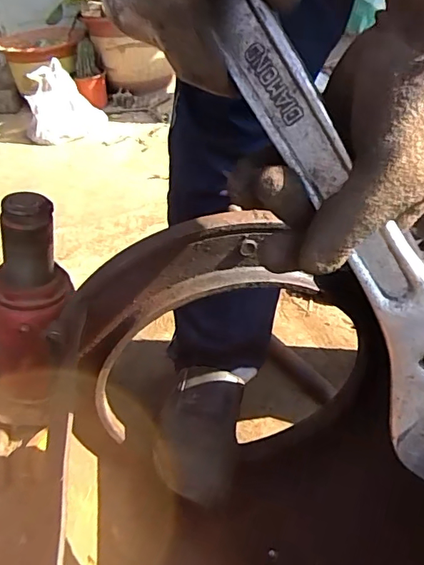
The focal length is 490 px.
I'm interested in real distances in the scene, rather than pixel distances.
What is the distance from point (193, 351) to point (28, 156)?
1.076 m

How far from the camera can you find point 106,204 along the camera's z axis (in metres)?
1.189

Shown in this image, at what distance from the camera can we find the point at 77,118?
154.3cm

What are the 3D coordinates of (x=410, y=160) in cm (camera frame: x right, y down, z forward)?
(9.4, -5.8, 23.1)

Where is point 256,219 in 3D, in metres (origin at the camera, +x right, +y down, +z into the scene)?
(0.038, -0.055, 0.419)

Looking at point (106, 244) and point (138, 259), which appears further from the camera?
point (106, 244)

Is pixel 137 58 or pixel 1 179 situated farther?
pixel 137 58

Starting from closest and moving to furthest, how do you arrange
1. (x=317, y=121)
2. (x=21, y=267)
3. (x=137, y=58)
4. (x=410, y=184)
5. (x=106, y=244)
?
(x=410, y=184)
(x=317, y=121)
(x=21, y=267)
(x=106, y=244)
(x=137, y=58)

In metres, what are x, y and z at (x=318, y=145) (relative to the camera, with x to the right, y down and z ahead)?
(0.058, -0.075, 0.267)

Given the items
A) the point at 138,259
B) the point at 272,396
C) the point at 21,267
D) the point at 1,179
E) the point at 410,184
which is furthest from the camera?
the point at 1,179

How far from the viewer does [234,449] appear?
598mm

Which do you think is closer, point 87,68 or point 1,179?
point 1,179

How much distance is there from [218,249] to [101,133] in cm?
124.0

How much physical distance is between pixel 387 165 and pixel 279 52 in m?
0.089

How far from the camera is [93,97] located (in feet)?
5.222

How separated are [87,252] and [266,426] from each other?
549 millimetres

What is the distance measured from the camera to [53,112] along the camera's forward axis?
1.496 meters

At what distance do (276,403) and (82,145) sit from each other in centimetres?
108.1

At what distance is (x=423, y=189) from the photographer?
242mm

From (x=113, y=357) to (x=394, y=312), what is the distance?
275 mm

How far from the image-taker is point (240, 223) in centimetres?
41.2

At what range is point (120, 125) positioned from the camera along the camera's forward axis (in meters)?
1.546

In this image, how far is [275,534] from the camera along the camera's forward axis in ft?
1.917
